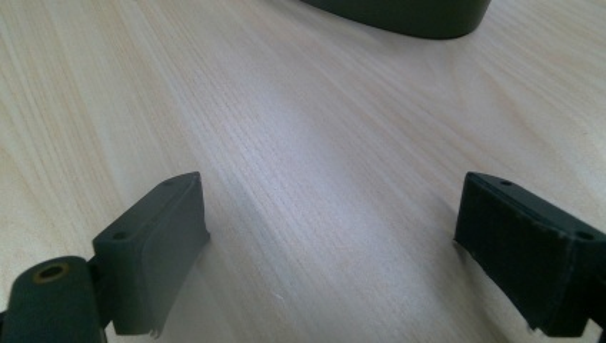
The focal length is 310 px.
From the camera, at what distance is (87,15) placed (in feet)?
0.514

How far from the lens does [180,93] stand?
13.1 cm

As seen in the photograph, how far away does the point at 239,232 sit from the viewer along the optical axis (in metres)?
0.102

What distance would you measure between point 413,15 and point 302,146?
0.267 feet

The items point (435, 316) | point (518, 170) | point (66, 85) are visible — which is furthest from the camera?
point (66, 85)

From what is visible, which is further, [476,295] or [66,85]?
[66,85]

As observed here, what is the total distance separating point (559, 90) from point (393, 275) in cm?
11.0

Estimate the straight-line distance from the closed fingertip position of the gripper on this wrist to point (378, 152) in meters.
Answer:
0.024

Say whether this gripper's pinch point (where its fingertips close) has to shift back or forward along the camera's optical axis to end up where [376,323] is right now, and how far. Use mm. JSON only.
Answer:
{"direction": "back", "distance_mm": 23}

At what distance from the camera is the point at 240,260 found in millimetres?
98

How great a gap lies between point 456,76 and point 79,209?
156 millimetres

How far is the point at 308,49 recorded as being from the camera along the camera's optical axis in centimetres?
14.3

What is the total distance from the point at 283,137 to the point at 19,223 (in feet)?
0.310

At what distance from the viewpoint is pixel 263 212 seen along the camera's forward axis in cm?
10.6

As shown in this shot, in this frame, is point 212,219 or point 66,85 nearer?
point 212,219

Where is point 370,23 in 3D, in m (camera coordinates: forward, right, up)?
(0.149, 0.033, 0.071)

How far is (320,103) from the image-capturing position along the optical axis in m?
0.128

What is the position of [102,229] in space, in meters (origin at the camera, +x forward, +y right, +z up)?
(0.102, -0.066, -0.019)

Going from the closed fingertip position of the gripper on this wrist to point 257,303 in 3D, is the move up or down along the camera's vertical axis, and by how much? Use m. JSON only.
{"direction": "down", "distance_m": 0.033}

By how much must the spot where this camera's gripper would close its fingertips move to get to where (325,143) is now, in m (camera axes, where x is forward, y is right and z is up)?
(0.006, 0.000, 0.017)

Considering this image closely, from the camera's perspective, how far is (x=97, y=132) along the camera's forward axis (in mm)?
122

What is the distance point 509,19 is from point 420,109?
78 mm

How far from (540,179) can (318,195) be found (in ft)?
0.264

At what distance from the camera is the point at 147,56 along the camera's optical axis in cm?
14.2

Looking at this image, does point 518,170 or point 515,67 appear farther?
point 515,67

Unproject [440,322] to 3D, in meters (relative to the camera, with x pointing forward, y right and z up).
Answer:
(0.089, 0.040, -0.044)

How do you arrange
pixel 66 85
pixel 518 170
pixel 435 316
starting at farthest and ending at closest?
pixel 66 85
pixel 518 170
pixel 435 316
